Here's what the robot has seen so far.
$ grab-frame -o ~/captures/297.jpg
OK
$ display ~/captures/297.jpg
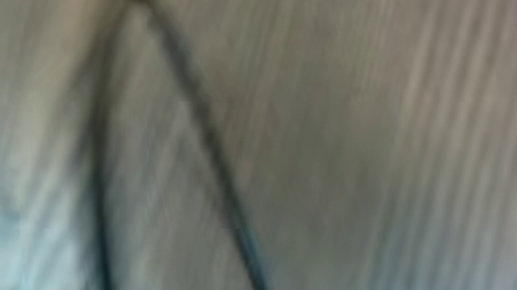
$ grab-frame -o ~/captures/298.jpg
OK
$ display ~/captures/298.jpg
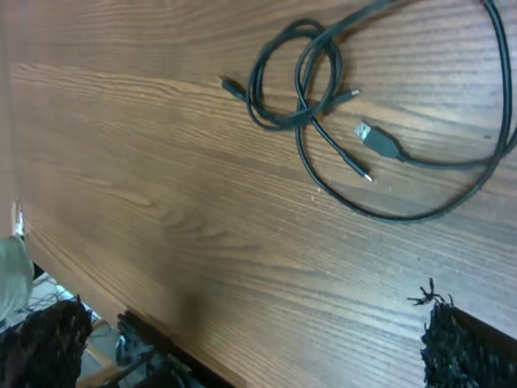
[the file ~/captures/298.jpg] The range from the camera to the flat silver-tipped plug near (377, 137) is 27.5 centimetres.
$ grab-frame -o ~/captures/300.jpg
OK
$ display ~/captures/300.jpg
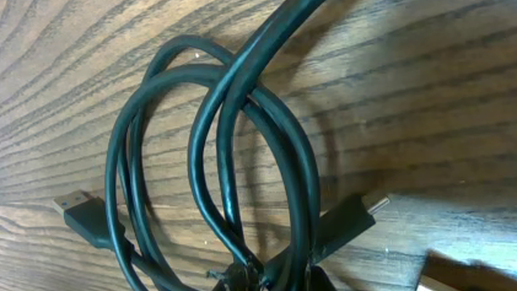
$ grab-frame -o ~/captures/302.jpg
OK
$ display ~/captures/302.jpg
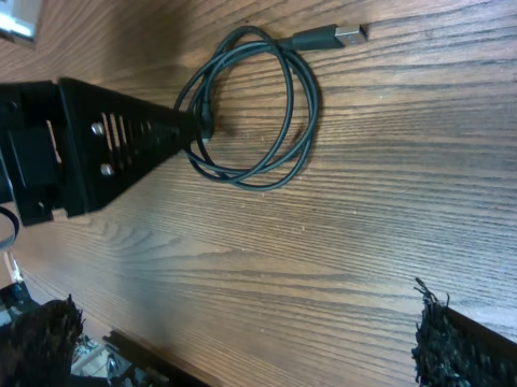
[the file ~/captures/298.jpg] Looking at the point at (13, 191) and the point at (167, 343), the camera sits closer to the point at (167, 343).
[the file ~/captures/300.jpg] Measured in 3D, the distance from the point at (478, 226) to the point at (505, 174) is 1.6 centimetres.
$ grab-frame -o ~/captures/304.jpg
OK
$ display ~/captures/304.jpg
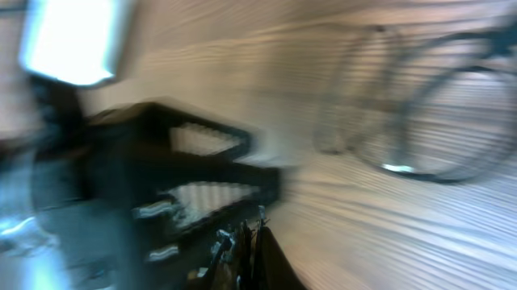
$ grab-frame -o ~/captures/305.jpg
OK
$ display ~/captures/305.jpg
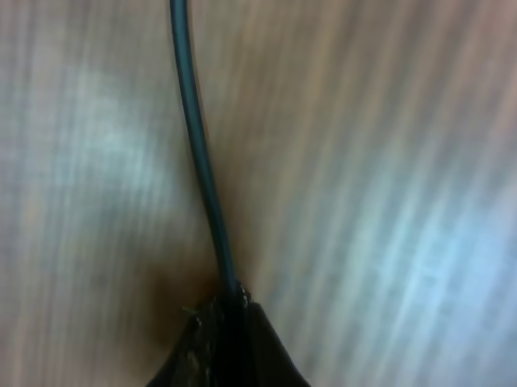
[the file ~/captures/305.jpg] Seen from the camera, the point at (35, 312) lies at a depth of 9.1 centimetres.
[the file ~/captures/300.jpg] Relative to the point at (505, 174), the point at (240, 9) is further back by 2.9 centimetres.
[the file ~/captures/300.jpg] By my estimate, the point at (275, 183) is 13.0 centimetres from the camera.
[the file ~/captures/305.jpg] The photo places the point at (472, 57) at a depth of 8.4 centimetres.
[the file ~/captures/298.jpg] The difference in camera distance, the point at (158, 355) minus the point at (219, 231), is 7.1 centimetres.
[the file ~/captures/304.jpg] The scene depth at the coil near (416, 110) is 20.3 centimetres.
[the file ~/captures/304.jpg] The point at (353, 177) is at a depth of 26.7 centimetres.
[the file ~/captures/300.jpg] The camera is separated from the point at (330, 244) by 10.9 centimetres.
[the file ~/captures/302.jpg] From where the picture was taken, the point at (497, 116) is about 16.0 centimetres away.
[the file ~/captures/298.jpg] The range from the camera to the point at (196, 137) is 40.8 centimetres.
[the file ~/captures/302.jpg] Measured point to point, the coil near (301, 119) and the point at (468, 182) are 9.9 centimetres apart.
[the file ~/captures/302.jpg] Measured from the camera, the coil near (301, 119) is 22.1 centimetres away.
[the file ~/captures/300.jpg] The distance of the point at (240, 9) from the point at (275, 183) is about 5.6 centimetres.
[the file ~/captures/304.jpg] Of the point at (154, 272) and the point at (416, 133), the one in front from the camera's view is the point at (154, 272).
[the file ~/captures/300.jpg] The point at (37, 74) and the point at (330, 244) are 15.7 centimetres apart.
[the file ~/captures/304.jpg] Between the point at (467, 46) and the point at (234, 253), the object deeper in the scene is the point at (467, 46).
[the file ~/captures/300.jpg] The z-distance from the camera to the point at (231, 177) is 11.5 centimetres.
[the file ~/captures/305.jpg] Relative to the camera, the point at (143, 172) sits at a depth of 8.5 centimetres.
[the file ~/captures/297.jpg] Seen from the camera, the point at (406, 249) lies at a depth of 29.9 centimetres.
